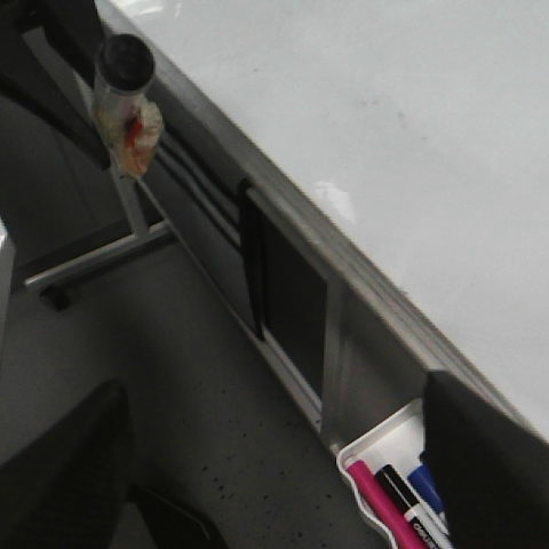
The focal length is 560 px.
From the tips of the fingers, how far forward along the approach axis is the marker @ x=430, y=532? [inches]
Answer: Around 6.6 inches.
Looking at the image, is the marker @ x=430, y=532 situated on the gripper's left or right?
Answer: Right.
